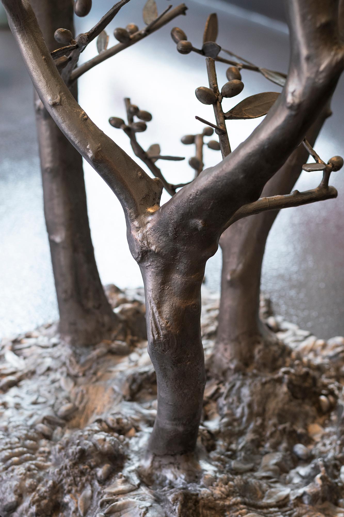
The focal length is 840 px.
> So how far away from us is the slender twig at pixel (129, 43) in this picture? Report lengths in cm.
Roughly 72.5 cm.
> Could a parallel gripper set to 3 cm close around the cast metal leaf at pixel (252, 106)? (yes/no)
Yes.
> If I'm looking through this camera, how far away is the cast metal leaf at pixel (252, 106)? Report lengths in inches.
It's about 23.3 in away.
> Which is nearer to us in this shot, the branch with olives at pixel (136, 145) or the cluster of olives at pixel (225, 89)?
The cluster of olives is the nearer one.
